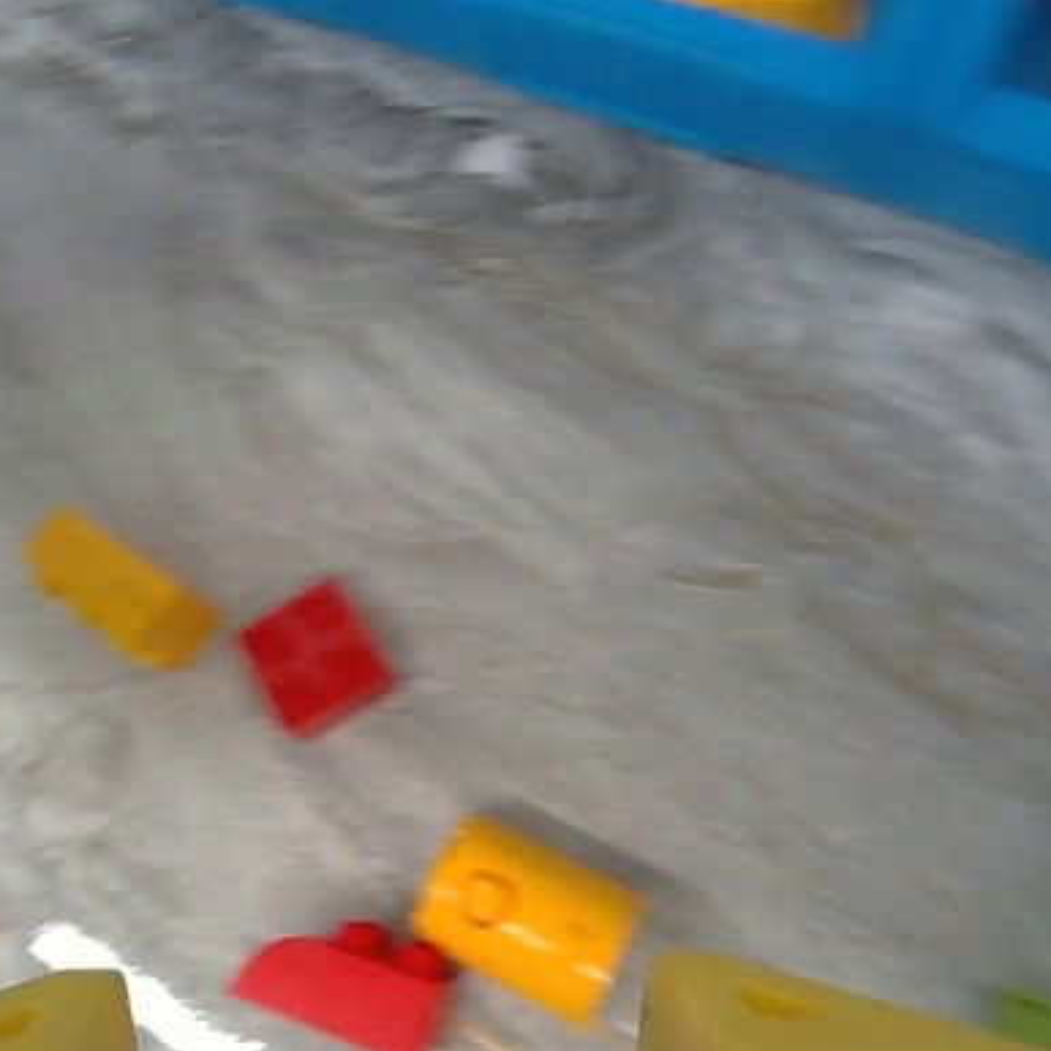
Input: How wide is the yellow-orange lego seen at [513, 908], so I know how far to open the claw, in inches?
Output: 1.2 in
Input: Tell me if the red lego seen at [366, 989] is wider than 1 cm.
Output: yep
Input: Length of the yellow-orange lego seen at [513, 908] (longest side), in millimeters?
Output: 45 mm
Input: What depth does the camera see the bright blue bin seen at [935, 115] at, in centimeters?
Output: 23.3 cm
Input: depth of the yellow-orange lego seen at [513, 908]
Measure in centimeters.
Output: 23.8 cm
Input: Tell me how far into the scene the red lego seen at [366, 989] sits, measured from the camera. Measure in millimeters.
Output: 240 mm
